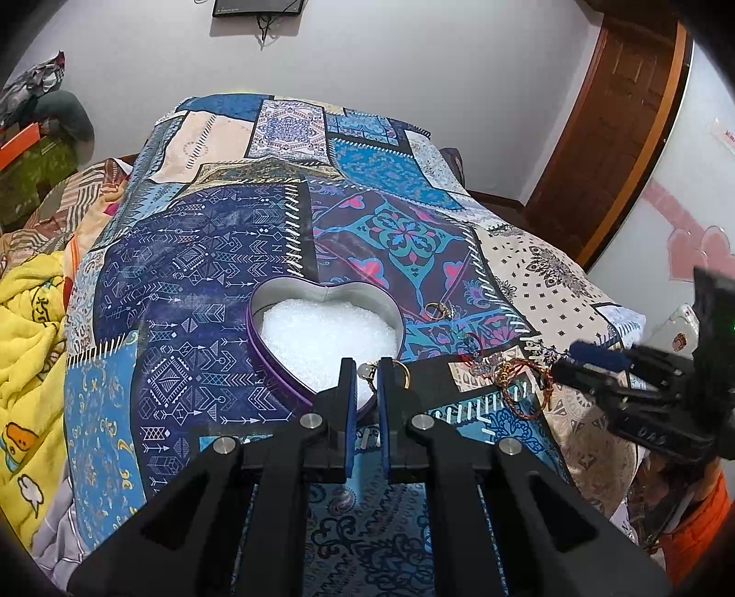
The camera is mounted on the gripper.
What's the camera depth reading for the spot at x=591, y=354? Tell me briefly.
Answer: Close to 175 millimeters.
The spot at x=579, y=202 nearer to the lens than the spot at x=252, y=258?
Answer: No.
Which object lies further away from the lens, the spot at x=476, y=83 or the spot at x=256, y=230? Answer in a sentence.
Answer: That would be the spot at x=476, y=83.
